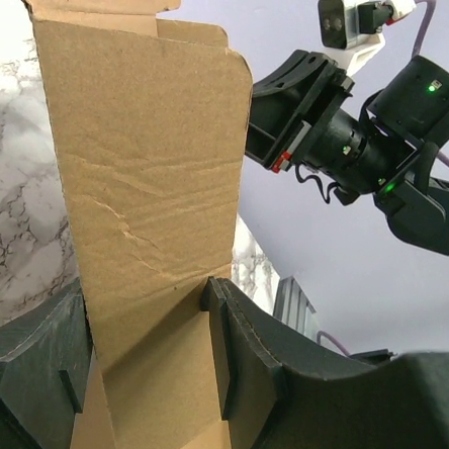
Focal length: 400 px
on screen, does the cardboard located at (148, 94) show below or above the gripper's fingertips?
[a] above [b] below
a
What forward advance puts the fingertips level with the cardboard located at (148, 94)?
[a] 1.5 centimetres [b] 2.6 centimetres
a
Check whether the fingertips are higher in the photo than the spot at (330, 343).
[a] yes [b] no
a
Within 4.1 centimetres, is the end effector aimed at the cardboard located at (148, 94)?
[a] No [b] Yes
a
